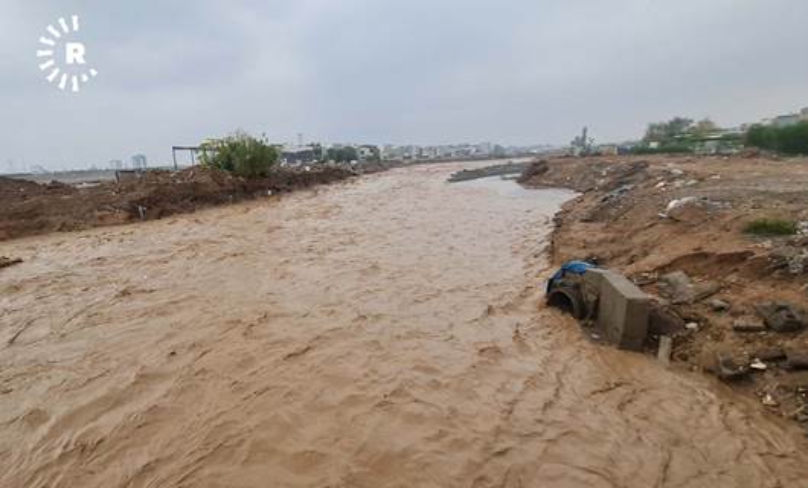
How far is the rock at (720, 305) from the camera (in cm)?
534.6
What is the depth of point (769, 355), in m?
4.316
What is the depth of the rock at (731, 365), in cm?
442.6
